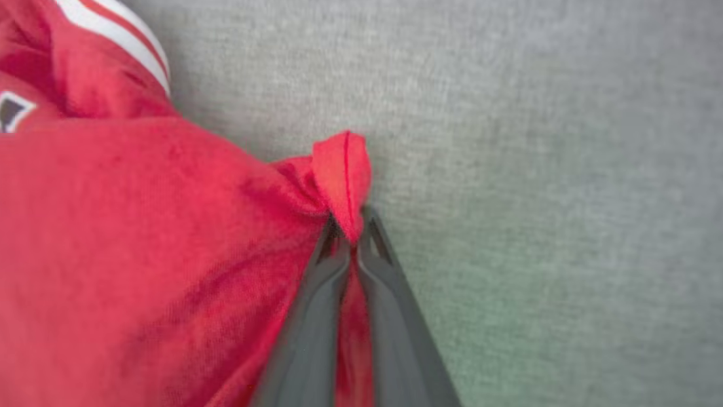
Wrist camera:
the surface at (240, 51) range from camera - 11.0cm.
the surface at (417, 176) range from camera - 10.1cm.
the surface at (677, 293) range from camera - 9.2cm.
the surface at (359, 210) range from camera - 9.3cm.
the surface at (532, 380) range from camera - 10.1cm.
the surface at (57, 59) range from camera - 10.3cm.
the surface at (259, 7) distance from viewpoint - 10.9cm.
